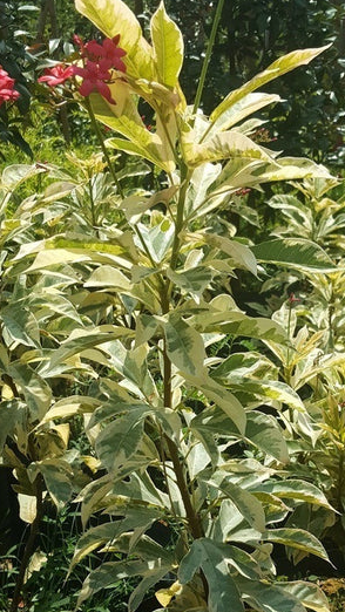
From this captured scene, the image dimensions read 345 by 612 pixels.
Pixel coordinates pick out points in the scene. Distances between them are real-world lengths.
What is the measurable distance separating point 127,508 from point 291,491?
0.95ft

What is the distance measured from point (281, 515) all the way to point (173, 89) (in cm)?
77

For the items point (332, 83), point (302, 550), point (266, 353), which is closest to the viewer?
point (302, 550)

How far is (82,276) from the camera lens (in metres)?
2.06

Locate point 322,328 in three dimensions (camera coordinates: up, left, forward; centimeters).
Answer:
(-7, -43, 260)

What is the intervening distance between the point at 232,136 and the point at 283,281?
226cm

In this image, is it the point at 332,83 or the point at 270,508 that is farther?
the point at 332,83

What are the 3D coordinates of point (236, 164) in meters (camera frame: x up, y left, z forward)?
(0.22, -0.10, 1.40)

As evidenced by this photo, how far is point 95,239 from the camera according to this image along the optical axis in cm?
146

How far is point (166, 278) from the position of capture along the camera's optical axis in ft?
4.66

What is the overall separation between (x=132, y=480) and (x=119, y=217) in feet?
4.06

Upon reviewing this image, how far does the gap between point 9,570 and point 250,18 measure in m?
3.38

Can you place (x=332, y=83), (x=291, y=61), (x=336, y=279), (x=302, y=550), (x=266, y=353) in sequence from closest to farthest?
(x=291, y=61), (x=302, y=550), (x=336, y=279), (x=266, y=353), (x=332, y=83)

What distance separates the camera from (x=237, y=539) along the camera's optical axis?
155 cm

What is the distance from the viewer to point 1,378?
1891 millimetres

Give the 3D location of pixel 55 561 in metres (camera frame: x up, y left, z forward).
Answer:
(-0.64, 0.29, 2.20)

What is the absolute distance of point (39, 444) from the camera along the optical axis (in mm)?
2004

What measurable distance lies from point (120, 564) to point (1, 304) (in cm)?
61

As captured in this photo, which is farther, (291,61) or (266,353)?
(266,353)

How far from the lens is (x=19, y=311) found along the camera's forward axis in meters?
1.76

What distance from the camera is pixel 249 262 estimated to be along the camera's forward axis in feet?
4.05

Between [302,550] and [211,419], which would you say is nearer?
[211,419]

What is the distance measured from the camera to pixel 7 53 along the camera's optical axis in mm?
2921
